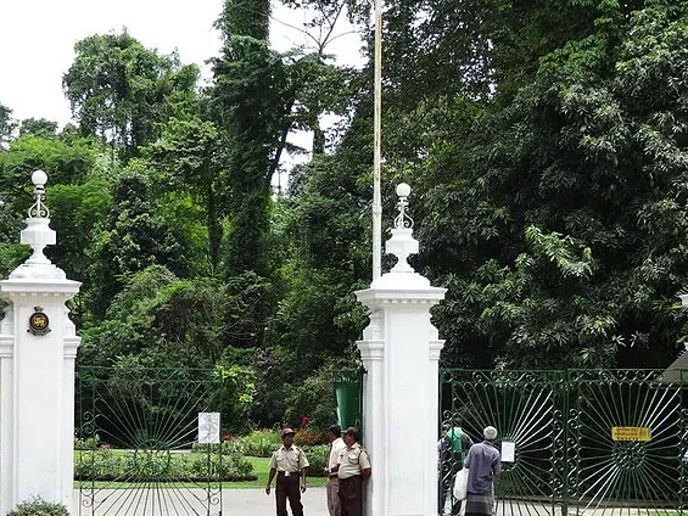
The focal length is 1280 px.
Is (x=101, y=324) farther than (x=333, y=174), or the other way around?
(x=101, y=324)

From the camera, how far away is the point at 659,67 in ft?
81.9

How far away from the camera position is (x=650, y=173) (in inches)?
976

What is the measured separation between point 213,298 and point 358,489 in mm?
33896

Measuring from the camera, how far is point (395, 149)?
32670 millimetres

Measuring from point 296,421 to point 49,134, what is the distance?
33.8 meters

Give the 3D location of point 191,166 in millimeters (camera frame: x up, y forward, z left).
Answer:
(3857, 53916, 6390)

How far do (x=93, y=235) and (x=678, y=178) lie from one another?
130ft

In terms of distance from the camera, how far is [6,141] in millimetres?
68172

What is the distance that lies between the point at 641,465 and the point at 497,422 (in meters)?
2.04

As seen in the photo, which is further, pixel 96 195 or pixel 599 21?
pixel 96 195

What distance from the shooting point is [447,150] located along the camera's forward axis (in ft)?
98.5

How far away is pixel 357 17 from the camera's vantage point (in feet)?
123

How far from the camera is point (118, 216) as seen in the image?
55.6m

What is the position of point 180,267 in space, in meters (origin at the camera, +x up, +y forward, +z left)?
(-0.41, 57.44, 7.32)

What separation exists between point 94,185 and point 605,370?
48.2 meters

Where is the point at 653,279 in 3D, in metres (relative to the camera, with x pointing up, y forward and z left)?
(-0.40, 24.05, -5.79)

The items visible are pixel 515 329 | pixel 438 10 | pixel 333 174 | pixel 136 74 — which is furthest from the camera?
pixel 136 74

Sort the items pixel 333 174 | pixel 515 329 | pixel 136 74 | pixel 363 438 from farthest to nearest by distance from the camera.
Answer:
pixel 136 74
pixel 333 174
pixel 515 329
pixel 363 438

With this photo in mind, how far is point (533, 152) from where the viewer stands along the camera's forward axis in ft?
86.6

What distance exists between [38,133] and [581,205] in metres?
48.0

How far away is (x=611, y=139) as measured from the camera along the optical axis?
80.6 feet

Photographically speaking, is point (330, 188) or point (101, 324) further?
point (101, 324)
